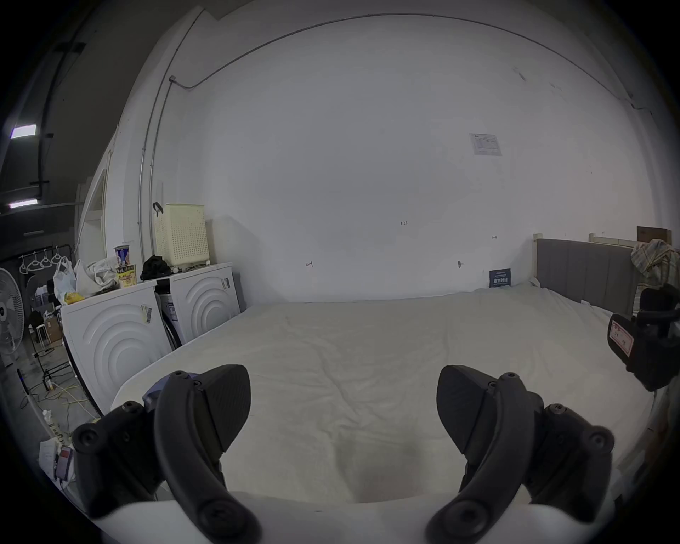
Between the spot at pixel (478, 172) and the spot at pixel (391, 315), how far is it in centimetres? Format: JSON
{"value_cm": 105.9}
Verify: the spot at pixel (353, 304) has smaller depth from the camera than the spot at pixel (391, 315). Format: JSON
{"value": false}
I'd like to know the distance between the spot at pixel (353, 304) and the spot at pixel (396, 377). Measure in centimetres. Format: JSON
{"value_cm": 68.1}
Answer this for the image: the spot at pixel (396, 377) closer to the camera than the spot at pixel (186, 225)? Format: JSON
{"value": true}
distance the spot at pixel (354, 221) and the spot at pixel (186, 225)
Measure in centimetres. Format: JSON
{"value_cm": 122.2}
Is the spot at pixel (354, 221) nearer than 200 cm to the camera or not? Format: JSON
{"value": true}
